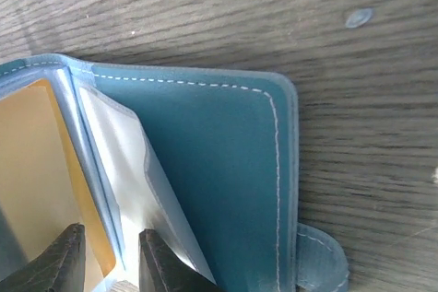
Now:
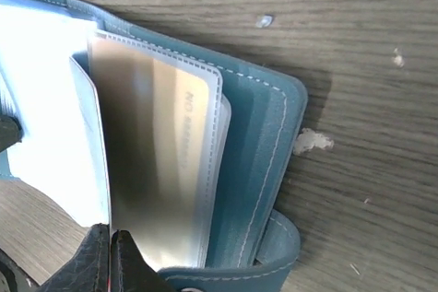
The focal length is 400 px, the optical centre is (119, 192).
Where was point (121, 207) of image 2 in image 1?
hidden
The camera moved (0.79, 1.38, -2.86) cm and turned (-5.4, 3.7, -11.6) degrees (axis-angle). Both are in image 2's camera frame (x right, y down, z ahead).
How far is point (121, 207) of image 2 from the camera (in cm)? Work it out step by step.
In image 1: hidden, so can't triangulate
Estimated depth ≈ 16.5 cm
